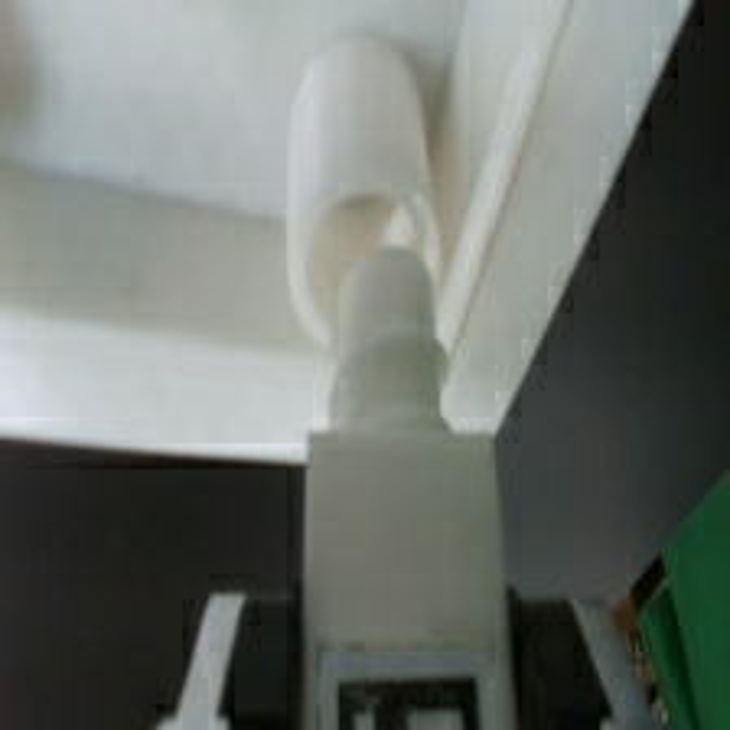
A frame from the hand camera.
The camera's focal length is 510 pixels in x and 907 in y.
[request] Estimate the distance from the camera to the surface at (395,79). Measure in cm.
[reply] around 11.4cm
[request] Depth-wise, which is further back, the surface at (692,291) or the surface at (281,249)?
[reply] the surface at (692,291)
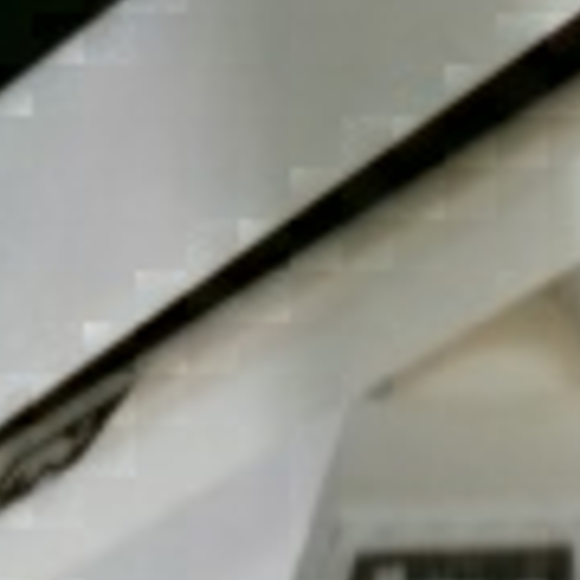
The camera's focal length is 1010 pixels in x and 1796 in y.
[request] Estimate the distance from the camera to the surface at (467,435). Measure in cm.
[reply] around 10.5cm
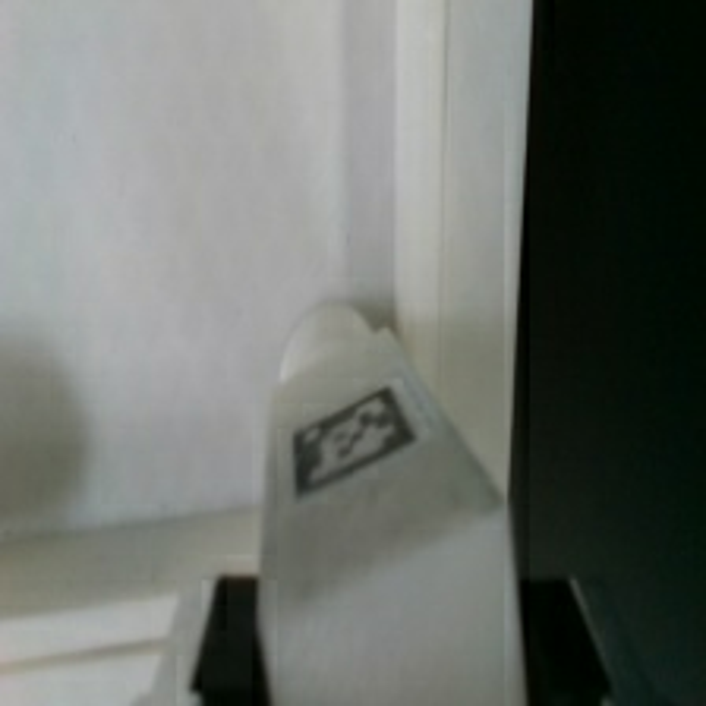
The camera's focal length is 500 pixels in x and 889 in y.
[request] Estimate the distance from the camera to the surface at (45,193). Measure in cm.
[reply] around 13.2cm
